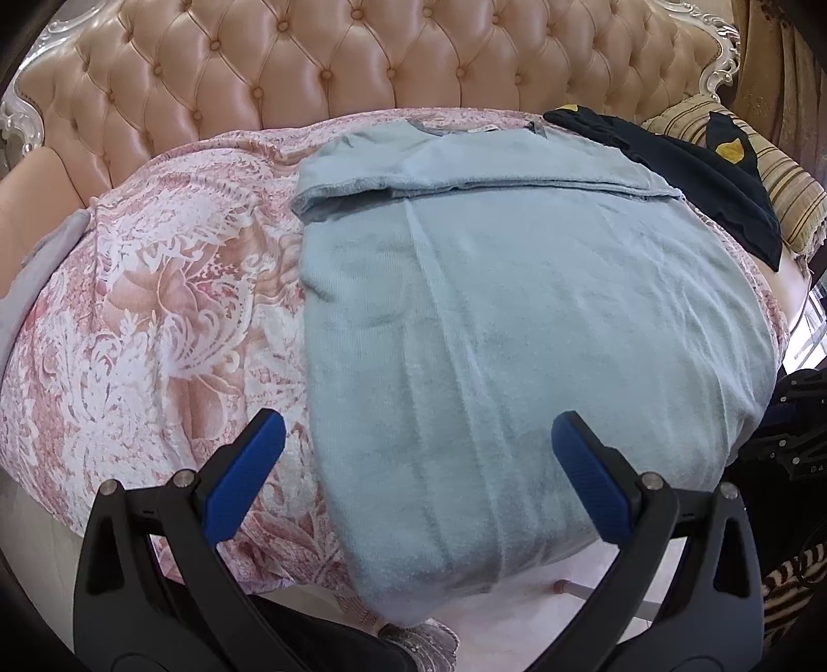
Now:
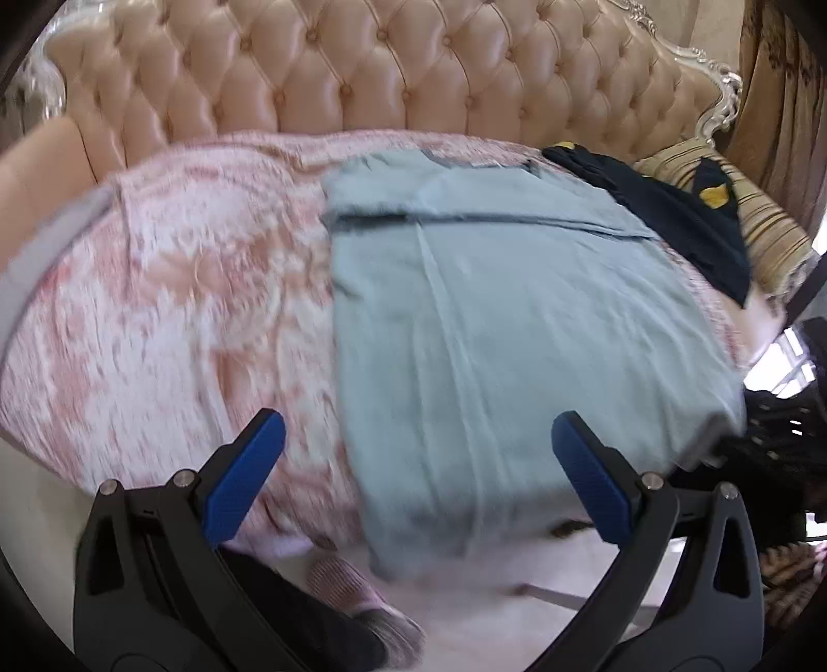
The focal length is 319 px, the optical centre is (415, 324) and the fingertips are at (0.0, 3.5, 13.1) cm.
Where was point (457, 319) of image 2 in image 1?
[461, 315]
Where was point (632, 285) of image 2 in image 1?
[670, 251]
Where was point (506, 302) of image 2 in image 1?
[524, 285]
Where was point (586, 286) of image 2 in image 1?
[619, 256]
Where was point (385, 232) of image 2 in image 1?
[366, 213]
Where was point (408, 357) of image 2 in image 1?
[398, 371]
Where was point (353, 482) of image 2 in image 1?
[338, 532]
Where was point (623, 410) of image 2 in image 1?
[676, 409]
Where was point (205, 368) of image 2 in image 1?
[164, 400]
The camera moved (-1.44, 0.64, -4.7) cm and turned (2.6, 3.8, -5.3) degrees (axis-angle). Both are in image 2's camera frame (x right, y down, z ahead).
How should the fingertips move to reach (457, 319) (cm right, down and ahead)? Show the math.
In image 1: (461, 315)
Lens distortion: small
Corrected for the turn = (461, 315) rotated by (-2.6, -3.8, 5.3) degrees = (440, 333)
Shift in x = 440 - 457 = -17 px
Pixels from centre = 440 - 415 = 25 px
Depth = (focal length × move right - pixels from centre × move ahead) / shift = (319 × (-1.44) - 25 × (-4.7)) / (-17) = (-459.36 - (-117.5)) / (-17) = -341.86 / (-17) = 20.1 cm
Right of the camera = (x - centre x) × depth / focal length = (457 - 415) × 20.1 / 319 = 2.6 cm
Down from the camera = (y - centre y) × depth / focal length = (319 - 324) × 20.1 / 319 = -0.3 cm
Offset = (right, down, depth) - fingertips = (2.6, -0.3, 20.1) - (0.0, 3.5, 13.1) = (2.6, -3.8, 7.0) cm
Between the fingers? no
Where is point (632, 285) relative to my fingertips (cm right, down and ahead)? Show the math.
In image 1: (670, 251)
Lens distortion: too large to triangulate
Estimated depth ≈ 25.7 cm
Right of the camera ≈ 21.2 cm
Down from the camera ≈ -3.9 cm
Offset = (right, down, depth) - fingertips = (21.2, -3.9, 25.7) - (0.0, 3.5, 13.1) = (21.2, -7.4, 12.6) cm
Between the fingers? no
